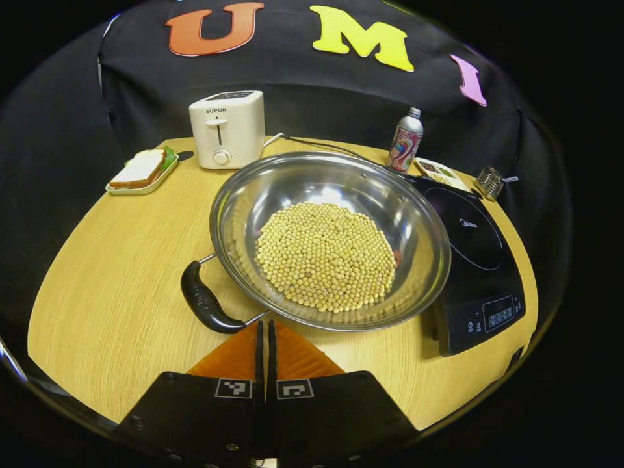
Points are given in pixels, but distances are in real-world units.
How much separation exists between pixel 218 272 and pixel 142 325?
0.11m

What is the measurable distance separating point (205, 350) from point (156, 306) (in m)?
0.08

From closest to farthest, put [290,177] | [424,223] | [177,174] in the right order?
[424,223] < [290,177] < [177,174]

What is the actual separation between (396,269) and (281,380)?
21.0cm

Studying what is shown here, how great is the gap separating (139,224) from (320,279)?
0.27 m

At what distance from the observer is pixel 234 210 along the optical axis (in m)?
0.22

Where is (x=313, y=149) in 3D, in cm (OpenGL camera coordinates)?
(1.2, 22.8, -46.2)

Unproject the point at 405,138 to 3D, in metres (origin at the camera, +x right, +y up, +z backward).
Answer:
(0.214, 0.232, -0.377)

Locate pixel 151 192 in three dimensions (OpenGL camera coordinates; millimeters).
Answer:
(-280, 89, -281)

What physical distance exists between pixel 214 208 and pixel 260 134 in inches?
10.52

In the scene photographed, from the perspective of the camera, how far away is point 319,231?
0.27m

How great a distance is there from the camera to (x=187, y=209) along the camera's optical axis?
0.27 metres

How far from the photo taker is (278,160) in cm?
26.4

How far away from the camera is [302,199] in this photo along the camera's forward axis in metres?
0.30

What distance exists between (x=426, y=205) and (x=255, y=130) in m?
0.30

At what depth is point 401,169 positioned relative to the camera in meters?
0.44

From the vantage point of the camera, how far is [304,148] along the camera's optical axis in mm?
462

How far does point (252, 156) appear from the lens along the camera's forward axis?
1.127ft

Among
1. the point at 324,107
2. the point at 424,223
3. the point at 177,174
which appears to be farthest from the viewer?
the point at 324,107

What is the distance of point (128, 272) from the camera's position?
177mm

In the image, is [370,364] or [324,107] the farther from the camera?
[324,107]

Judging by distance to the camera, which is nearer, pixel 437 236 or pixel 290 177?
pixel 437 236
